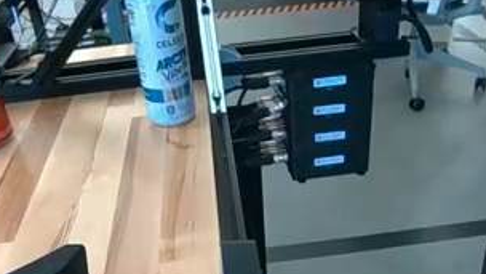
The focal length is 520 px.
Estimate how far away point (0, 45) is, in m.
0.806
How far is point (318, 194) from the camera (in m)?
1.941
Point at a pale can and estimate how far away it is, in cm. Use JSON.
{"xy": [159, 48], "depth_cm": 56.0}
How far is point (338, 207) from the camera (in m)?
1.867
